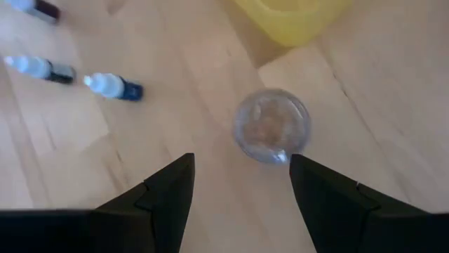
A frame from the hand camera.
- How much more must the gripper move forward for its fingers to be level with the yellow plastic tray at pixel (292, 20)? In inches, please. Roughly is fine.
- 1in or so.
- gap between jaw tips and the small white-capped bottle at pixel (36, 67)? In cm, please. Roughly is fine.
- My estimate: 20cm.
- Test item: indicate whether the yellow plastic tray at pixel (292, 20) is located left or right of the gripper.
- Right for the yellow plastic tray at pixel (292, 20).
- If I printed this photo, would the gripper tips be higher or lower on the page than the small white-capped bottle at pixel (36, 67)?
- The gripper tips are lower in the photo.
